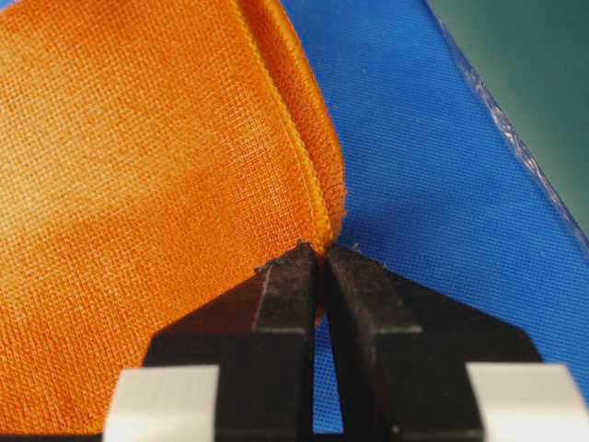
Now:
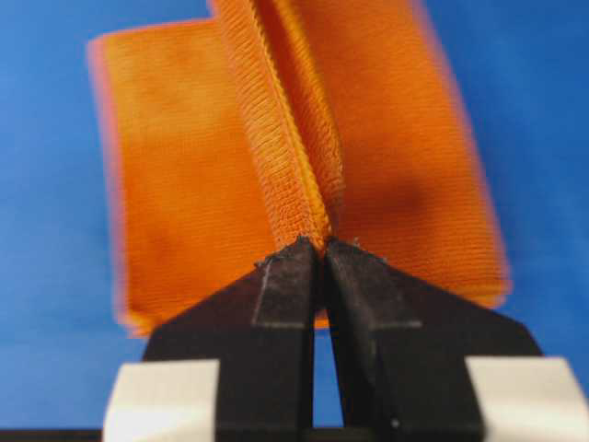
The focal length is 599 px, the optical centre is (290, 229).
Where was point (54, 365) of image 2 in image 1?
out of view
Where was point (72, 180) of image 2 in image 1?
out of view
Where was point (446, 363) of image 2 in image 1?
on the gripper
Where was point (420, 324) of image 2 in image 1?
on the gripper
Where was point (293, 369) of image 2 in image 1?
on the gripper
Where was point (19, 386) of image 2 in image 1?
out of view
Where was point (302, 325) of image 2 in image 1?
on the gripper
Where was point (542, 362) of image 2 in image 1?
on the gripper
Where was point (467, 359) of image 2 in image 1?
on the gripper
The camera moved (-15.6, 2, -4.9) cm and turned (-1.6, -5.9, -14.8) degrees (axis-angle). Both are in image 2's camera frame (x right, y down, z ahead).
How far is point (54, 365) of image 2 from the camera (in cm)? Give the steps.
Same point in image 1: out of view, so can't triangulate
Depth by eye ~ 24.5 cm
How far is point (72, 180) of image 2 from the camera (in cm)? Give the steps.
Same point in image 1: out of view, so can't triangulate
Depth by eye ~ 26.5 cm
